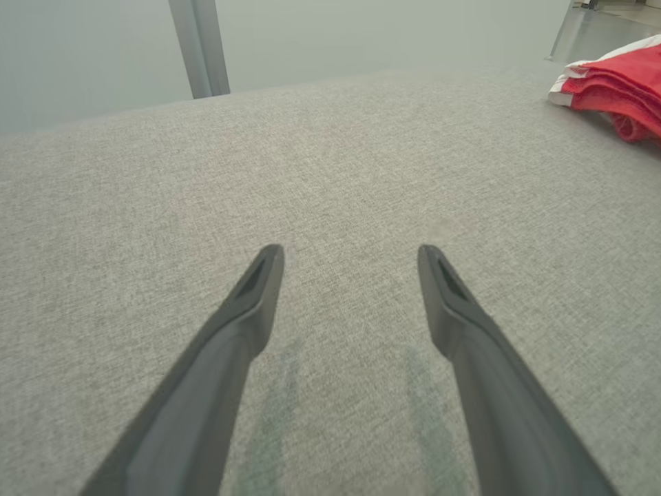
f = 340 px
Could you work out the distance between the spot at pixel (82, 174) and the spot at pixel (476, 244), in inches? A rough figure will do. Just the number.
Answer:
10
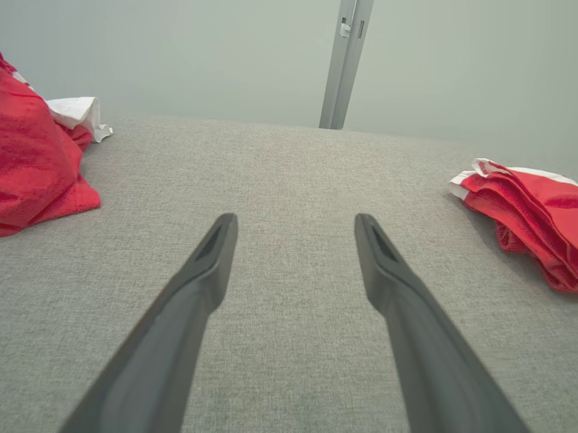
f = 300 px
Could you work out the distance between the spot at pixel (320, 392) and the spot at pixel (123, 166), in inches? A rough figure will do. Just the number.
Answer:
11
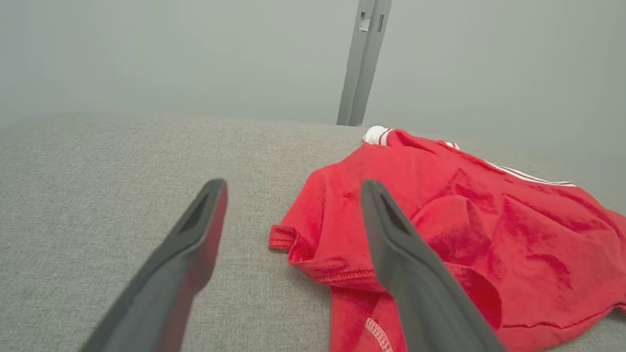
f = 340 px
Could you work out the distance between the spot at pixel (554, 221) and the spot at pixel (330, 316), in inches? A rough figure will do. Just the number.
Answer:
8
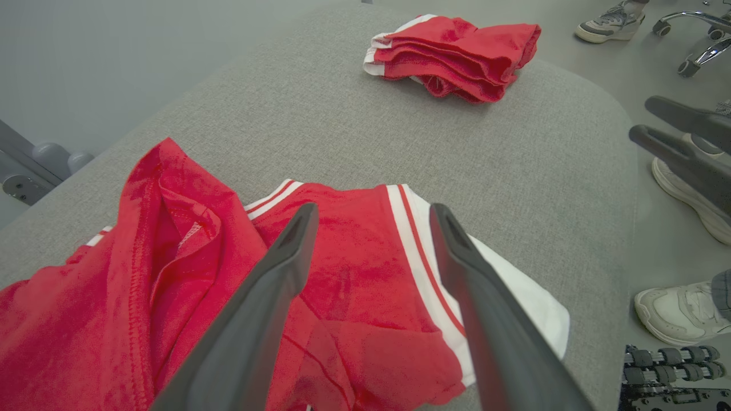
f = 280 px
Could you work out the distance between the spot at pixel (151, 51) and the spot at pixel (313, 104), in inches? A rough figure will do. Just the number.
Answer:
17
